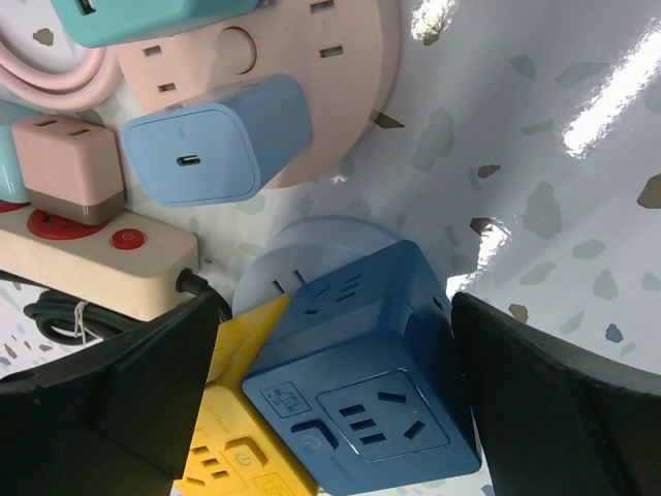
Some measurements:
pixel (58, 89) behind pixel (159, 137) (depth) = 3.0 inches.
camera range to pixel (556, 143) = 5.8 inches.
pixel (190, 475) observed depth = 6.0 inches.
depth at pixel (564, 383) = 3.0 inches.
